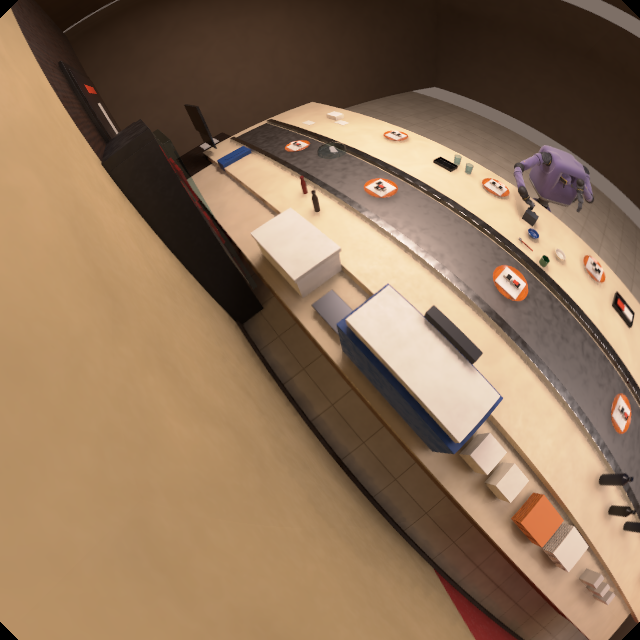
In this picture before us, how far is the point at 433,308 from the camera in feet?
3.14

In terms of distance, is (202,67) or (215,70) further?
(215,70)

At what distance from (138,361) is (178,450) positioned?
191 millimetres

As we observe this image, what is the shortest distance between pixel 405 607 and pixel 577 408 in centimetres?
129.2

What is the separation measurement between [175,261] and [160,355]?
1142 millimetres

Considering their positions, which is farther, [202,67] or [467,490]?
[202,67]

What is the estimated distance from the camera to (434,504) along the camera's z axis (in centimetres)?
157.6

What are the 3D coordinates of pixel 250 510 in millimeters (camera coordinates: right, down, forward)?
(-131, 359, 399)

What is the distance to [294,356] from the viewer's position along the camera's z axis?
2309 millimetres

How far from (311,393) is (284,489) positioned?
1.53 m

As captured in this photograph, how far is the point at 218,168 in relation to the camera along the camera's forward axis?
8.261 feet

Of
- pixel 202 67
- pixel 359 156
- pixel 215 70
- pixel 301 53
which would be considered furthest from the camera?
pixel 301 53

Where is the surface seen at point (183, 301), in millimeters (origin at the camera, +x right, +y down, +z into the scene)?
(-602, -82, 1063)

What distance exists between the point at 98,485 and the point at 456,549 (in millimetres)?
2427

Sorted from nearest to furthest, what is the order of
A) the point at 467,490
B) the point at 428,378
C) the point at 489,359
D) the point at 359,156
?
the point at 428,378 < the point at 467,490 < the point at 489,359 < the point at 359,156

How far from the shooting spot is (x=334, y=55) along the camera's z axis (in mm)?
3454

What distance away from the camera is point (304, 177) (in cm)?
196.6

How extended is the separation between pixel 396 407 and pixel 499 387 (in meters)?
0.56

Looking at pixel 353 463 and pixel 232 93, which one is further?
pixel 232 93

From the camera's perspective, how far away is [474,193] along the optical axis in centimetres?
169.6

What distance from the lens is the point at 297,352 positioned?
2321 millimetres

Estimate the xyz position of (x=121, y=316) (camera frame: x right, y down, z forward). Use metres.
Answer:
(-0.423, -0.007, 0.455)

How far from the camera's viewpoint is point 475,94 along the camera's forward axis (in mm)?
4496
